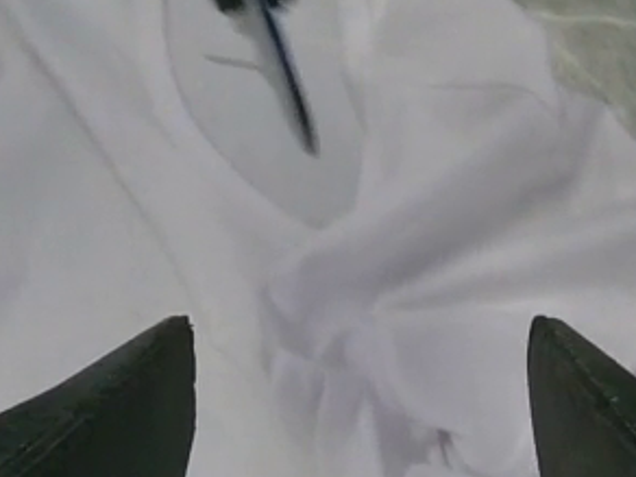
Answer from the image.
(1) Give me the direct distance from the surface at <580, 454> to the surface at <589, 188>. Reply in plain English.
Solution: Going straight from the surface at <580, 454> to the surface at <589, 188> covers 264 mm.
(2) Give me the direct distance from the surface at <484, 245> to the surface at <88, 432>. Reply in plain English.
Solution: Going straight from the surface at <484, 245> to the surface at <88, 432> covers 262 mm.
(3) Give me the direct distance from the surface at <201, 362> to the surface at <488, 275>. Reply in plain English.
Solution: Going straight from the surface at <201, 362> to the surface at <488, 275> covers 131 mm.
(4) Can you see whether the surface at <589, 188> or the surface at <194, 105> is farther from the camera? Reply in plain English.
Solution: Comparing the surface at <589, 188> with the surface at <194, 105>, the object at greater depth is the surface at <194, 105>.
(5) distance from camera to the surface at <201, 362>? Reply in plain English.
Solution: The range from the camera to the surface at <201, 362> is 376 mm.
